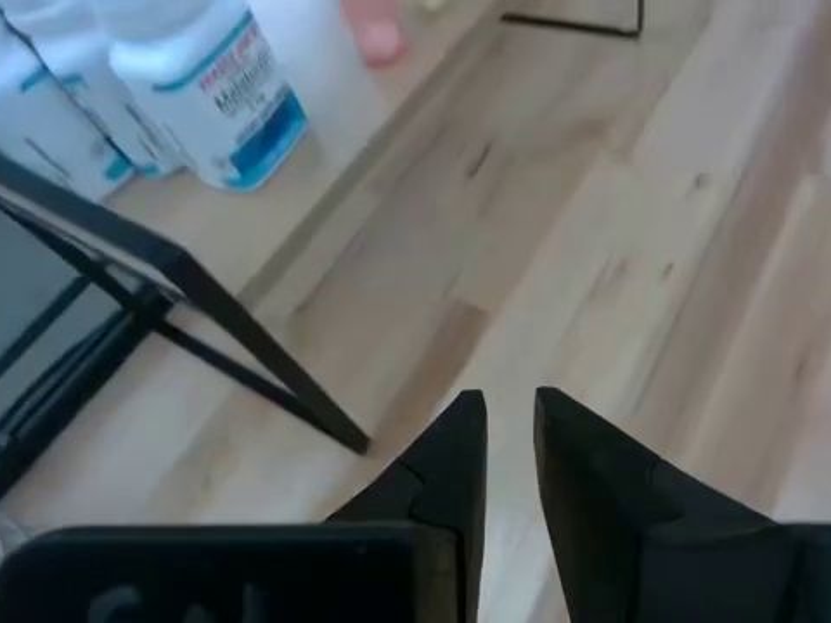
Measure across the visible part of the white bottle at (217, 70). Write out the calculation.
Real size ≈ 5.6 cm
Edge pixels: (144, 109), (267, 45)
Size in the image = √((267 - 144)² + (109 - 45)²) = 139 px
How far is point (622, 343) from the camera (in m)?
0.326
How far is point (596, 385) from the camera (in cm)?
31.6
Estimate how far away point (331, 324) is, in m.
0.377
